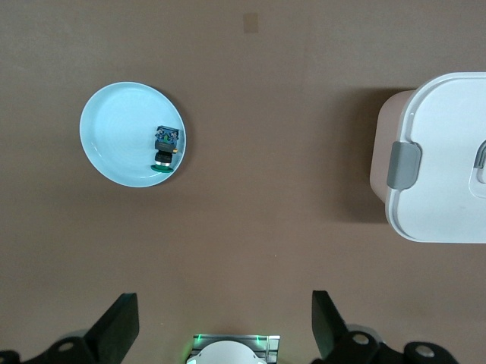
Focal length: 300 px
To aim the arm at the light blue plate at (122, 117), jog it 20.8 centimeters to the left and 15.1 centimeters up.
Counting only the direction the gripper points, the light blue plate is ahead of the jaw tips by 36.9 centimeters.
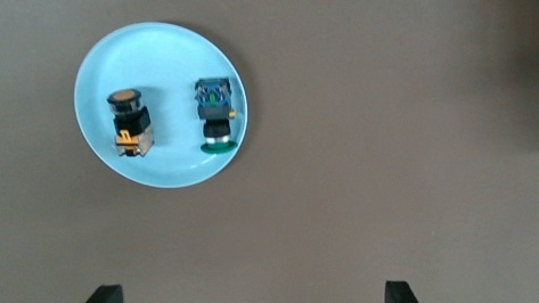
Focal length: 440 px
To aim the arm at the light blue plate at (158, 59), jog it 12.5 centimeters to the left and 10.4 centimeters up.
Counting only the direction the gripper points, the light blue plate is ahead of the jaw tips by 31.7 centimeters.
